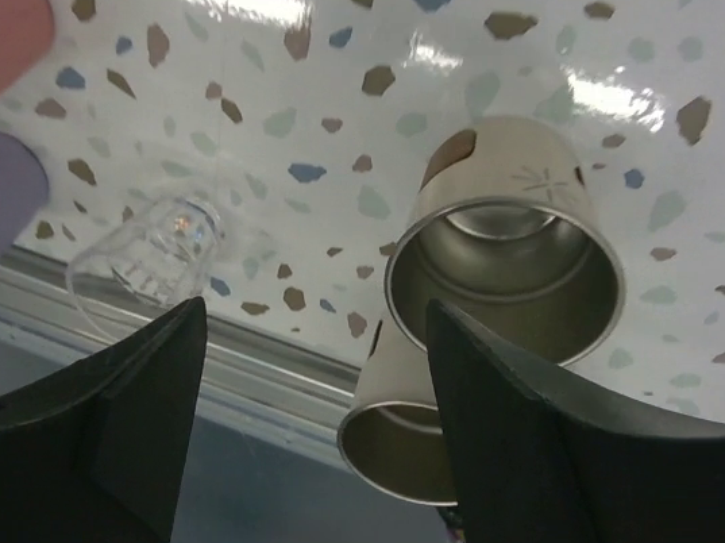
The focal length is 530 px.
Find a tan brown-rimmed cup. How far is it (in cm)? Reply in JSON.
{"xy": [505, 245], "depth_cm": 25.6}
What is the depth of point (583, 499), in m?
0.061
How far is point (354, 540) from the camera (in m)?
0.475
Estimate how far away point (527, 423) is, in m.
0.077
